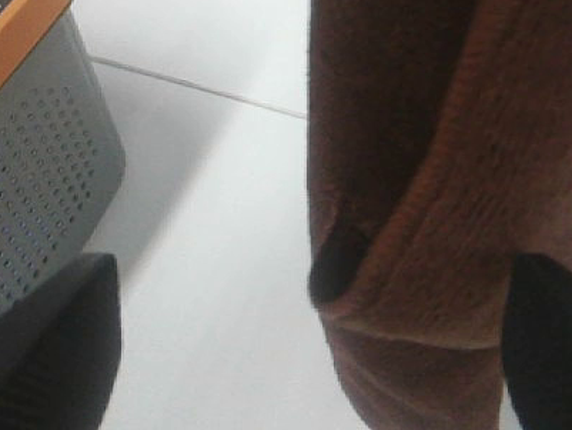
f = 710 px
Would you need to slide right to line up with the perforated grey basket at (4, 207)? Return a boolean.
false
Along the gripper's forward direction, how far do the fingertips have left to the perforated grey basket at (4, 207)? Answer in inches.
approx. 10.0 inches
